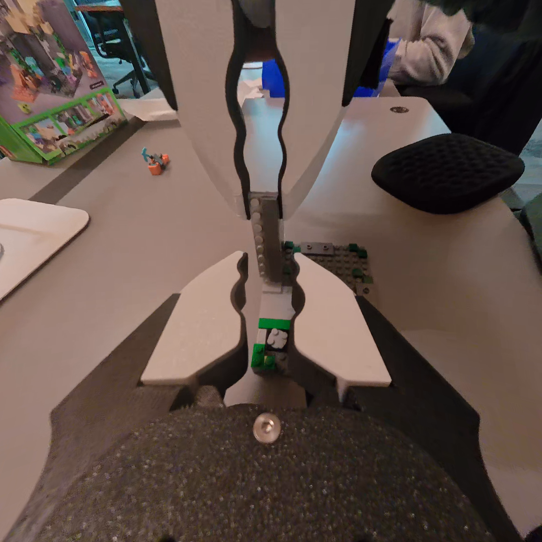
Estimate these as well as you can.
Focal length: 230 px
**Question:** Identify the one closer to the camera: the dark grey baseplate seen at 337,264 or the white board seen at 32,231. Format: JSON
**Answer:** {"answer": "dark grey baseplate"}

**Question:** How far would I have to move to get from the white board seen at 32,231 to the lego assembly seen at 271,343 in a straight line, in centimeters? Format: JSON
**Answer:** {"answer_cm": 31.2}

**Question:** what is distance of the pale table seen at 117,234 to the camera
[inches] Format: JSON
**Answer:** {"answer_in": 10.3}

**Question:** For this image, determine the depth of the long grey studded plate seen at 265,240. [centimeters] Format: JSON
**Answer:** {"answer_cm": 13.2}

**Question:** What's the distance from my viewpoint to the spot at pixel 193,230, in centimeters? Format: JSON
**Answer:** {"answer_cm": 26.2}

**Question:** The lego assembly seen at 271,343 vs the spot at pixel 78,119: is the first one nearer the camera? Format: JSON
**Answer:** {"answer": true}

